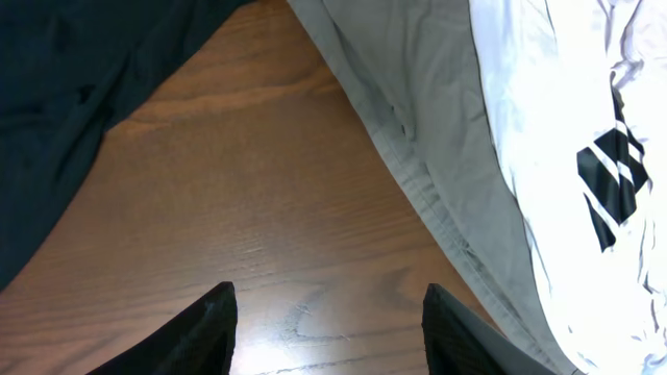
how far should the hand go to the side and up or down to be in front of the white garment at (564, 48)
217mm right / 58mm up.
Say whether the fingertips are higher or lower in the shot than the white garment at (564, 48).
Lower.
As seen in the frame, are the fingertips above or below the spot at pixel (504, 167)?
Below.
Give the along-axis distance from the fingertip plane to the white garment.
~268mm.
